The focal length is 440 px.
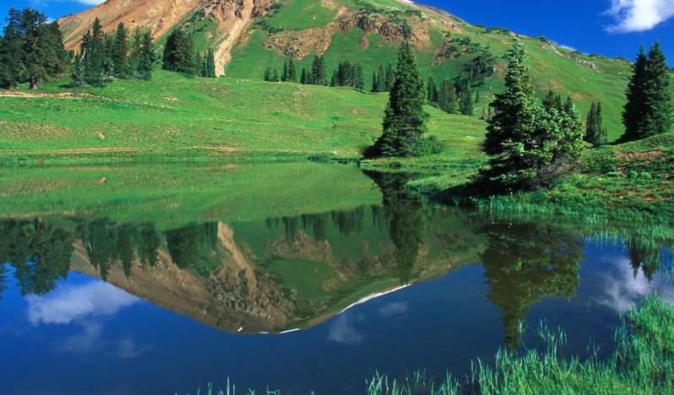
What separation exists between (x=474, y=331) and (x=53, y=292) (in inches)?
446

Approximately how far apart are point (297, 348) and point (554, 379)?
4705 mm

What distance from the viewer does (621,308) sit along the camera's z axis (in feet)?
33.6

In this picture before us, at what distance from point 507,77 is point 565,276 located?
20.7m

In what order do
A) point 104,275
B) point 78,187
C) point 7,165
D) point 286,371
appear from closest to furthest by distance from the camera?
point 286,371
point 104,275
point 78,187
point 7,165

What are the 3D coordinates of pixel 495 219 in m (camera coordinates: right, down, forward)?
(7.99, 1.12, 22.02)

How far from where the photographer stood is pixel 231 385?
772 centimetres

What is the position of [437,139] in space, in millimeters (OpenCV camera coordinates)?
(17481, -10004, 75434)

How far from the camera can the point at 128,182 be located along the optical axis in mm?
37965

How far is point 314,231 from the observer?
2059 centimetres

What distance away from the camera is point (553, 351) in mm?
8012

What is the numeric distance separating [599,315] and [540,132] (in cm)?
1699

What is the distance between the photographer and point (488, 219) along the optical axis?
22.3m

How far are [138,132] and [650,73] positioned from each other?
77.3 meters

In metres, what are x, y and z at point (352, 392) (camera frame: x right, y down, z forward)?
(0.27, 3.15, 7.31)

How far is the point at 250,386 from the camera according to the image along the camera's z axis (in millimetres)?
7632

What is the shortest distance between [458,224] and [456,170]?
2573 cm

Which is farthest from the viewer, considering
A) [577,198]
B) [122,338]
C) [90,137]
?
[90,137]

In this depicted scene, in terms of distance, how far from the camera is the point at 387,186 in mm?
37419

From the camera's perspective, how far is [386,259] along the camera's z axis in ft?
52.1

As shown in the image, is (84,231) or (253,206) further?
(253,206)

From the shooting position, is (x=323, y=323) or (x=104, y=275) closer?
(x=323, y=323)

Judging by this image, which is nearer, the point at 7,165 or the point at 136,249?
the point at 136,249
